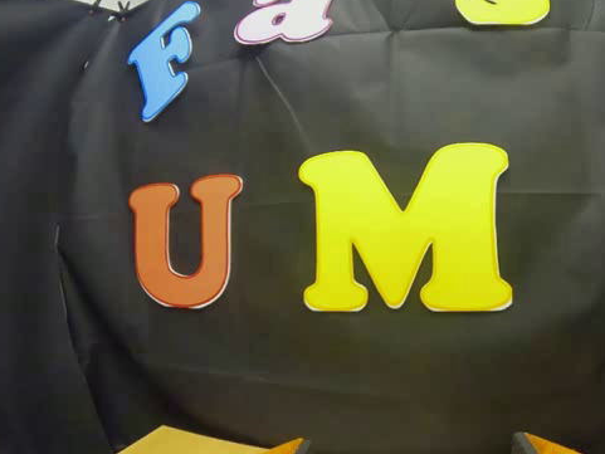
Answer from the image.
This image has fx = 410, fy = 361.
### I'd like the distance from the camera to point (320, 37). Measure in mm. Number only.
766

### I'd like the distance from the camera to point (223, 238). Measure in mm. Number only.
805

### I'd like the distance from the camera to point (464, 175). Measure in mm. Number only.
633

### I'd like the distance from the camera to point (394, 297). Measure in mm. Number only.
671

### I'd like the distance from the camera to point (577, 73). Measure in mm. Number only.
560

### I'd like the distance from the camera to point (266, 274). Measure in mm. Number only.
767

